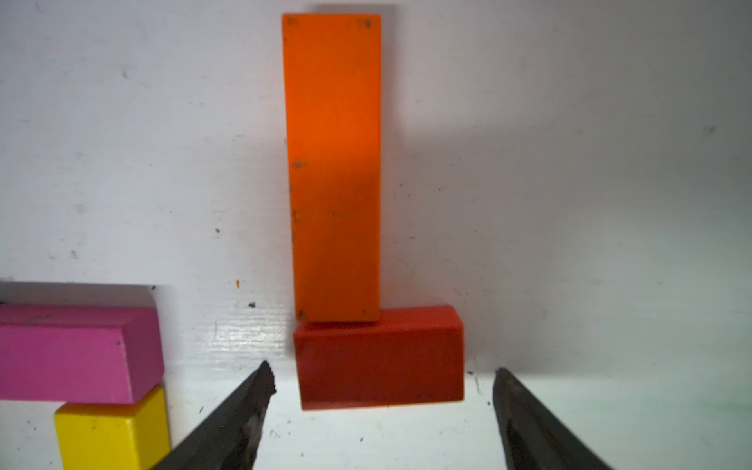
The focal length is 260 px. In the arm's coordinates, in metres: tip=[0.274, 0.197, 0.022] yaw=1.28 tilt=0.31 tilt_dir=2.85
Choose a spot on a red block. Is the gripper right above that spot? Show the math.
Red block: pixel (378, 358)
Spot straight below the gripper: (376, 383)
Offset right in the picture ≈ 0.001 m
Offset up in the picture ≈ 0.010 m
Picture right, in the arm's axes = (cos(yaw), sin(yaw)) = (cos(1.28), sin(1.28)) = (0.287, 0.958)
Picture up, in the arm's axes = (-sin(yaw), cos(yaw)) = (-0.958, 0.287)
Move = offset right × picture right + offset up × picture up = 0.001 × (0.287, 0.958) + 0.010 × (-0.958, 0.287) = (-0.009, 0.004) m
Goal = tip + move = (0.274, 0.197) + (-0.009, 0.004) = (0.265, 0.201) m
Length of the move = √((-0.009)² + 0.004²) = 0.010 m
Lined up (within 0.02 m)? 0.010 < 0.02, so yes
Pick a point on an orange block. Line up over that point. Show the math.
Orange block: pixel (333, 162)
Spot straight below the gripper: (376, 383)
Offset right in the picture ≈ -0.014 m
Offset up in the picture ≈ 0.073 m
Picture right, in the arm's axes = (cos(yaw), sin(yaw)) = (cos(1.28), sin(1.28)) = (0.287, 0.958)
Picture up, in the arm's axes = (-sin(yaw), cos(yaw)) = (-0.958, 0.287)
Move = offset right × picture right + offset up × picture up = -0.014 × (0.287, 0.958) + 0.073 × (-0.958, 0.287) = (-0.074, 0.008) m
Goal = tip + move = (0.274, 0.197) + (-0.074, 0.008) = (0.200, 0.205) m
Length of the move = √((-0.074)² + 0.008²) = 0.074 m
Lined up to begin with (within 0.02 m)? 0.074 ≥ 0.02, so no
